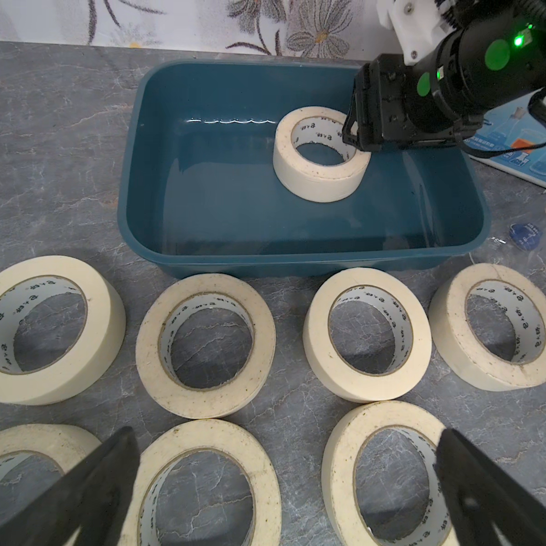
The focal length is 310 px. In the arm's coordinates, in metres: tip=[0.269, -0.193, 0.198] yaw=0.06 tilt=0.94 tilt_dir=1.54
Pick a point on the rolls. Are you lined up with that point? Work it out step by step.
Rolls: pixel (151, 346)
Spot straight below the gripper: (257, 438)
Offset right in the picture ≈ -0.089 m
Offset up in the picture ≈ 0.062 m
Picture right, in the arm's axes = (cos(yaw), sin(yaw)) = (cos(0.06), sin(0.06)) = (0.998, 0.060)
Picture up, in the arm's axes = (-sin(yaw), cos(yaw)) = (-0.060, 0.998)
Move = offset right × picture right + offset up × picture up = -0.089 × (0.998, 0.060) + 0.062 × (-0.060, 0.998) = (-0.093, 0.057) m
New position = tip + move = (0.269, -0.193) + (-0.093, 0.057) = (0.176, -0.136) m
Distance to move = √((-0.093)² + 0.057²) = 0.109 m
Lined up (within 0.02 m)? 0.109 ≥ 0.02, so no
